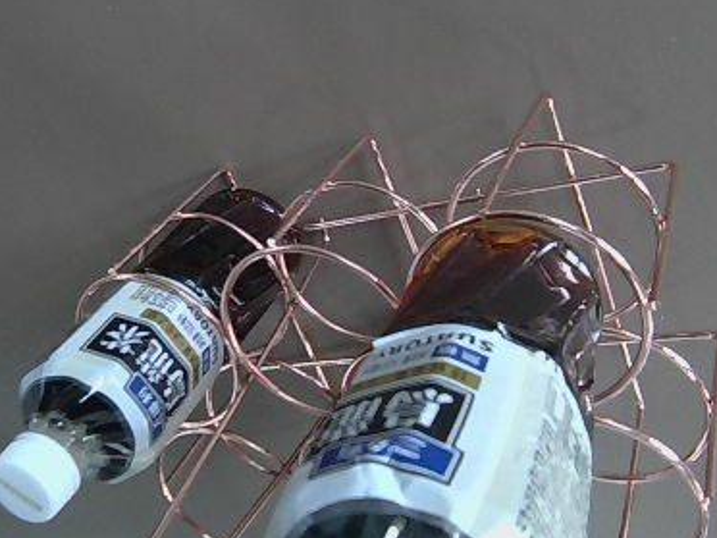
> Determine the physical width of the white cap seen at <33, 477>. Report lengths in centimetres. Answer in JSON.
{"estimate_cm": 2.9}
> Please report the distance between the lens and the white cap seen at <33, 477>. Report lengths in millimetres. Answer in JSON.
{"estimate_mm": 315}
